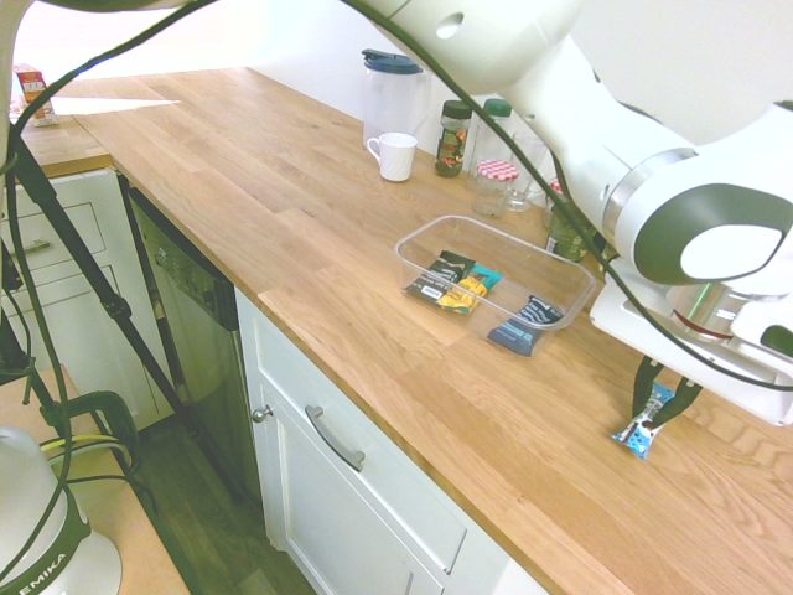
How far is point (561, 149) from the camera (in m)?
0.41
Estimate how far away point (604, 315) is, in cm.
51.7
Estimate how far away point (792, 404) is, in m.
0.41
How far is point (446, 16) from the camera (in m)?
0.22
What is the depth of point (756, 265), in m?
0.34
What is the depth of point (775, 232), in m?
0.32
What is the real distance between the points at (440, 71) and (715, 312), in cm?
31.5
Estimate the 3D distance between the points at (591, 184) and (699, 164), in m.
0.08
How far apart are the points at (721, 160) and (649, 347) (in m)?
0.22
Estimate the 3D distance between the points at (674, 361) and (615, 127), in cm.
23.8
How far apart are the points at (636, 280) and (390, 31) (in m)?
0.35
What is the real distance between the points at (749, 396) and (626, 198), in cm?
23.6
